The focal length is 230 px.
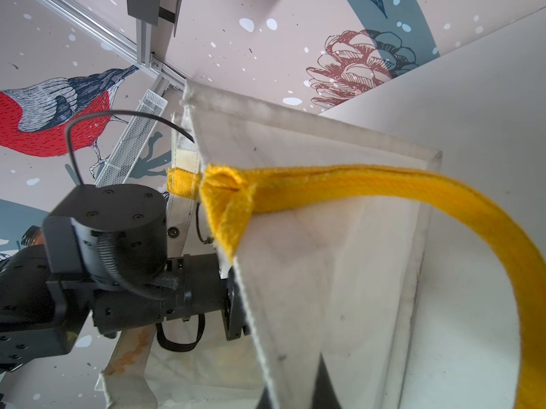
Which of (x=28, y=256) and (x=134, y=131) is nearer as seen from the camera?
(x=28, y=256)

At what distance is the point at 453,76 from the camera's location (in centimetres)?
29.7

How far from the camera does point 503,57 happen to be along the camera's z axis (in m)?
0.249

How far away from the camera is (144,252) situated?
0.174m

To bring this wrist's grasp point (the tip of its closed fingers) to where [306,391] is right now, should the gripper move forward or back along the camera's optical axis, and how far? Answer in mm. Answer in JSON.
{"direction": "back", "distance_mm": 35}

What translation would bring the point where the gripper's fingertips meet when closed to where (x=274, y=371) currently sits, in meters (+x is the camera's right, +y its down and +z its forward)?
(-0.009, -0.008, -0.033)

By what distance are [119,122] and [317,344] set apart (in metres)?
0.861

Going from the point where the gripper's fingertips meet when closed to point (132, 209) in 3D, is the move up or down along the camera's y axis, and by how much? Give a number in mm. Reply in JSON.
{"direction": "up", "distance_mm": 47}

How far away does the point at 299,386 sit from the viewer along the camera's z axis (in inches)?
2.41

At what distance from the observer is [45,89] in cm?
66.7

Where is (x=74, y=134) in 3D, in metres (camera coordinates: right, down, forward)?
(-0.546, -0.182, 0.693)

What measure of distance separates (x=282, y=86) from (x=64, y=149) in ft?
2.015

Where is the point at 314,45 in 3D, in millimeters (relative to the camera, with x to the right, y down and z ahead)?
(90, -314, 476)

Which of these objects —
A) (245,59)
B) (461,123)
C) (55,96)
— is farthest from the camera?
(55,96)

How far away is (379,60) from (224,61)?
41.3 centimetres

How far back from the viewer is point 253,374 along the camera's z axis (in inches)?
10.06

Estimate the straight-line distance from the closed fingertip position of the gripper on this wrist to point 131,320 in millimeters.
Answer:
164

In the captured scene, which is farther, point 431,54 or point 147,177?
point 147,177

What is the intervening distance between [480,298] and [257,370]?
9.17 inches

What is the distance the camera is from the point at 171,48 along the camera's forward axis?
695mm

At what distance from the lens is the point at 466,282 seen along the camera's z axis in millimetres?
203

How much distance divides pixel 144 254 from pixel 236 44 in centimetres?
56.3

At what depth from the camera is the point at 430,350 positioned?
0.680 ft

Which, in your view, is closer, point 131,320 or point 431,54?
point 131,320

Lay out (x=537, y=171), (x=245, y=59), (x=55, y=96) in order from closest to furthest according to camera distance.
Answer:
1. (x=537, y=171)
2. (x=245, y=59)
3. (x=55, y=96)

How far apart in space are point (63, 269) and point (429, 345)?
12.28 inches

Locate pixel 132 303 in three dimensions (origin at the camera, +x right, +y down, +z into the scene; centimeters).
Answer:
(-11.1, 7.4, 19.6)
